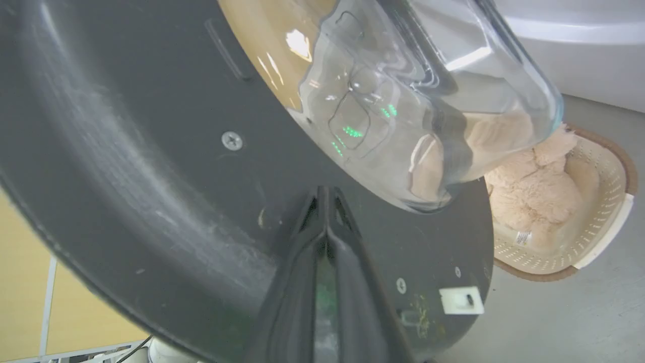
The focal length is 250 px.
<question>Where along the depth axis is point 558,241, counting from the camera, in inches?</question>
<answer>14.6 inches</answer>
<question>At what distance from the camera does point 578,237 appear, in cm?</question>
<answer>33.2 centimeters</answer>
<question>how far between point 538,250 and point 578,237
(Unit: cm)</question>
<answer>6.9 centimeters</answer>
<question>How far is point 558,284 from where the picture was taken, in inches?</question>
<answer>17.0 inches</answer>
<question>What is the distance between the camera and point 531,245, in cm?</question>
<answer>40.9 centimeters</answer>
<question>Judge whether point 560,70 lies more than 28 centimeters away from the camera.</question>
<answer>yes</answer>
